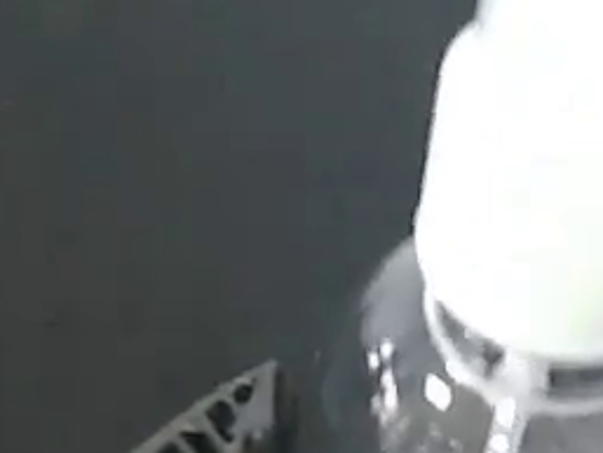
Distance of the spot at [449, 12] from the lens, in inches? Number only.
10.6
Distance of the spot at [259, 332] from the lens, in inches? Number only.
8.3
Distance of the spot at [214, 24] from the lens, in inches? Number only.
10.9
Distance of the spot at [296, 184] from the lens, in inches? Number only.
9.3
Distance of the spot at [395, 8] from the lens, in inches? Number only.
10.8
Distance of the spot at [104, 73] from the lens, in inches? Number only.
10.5
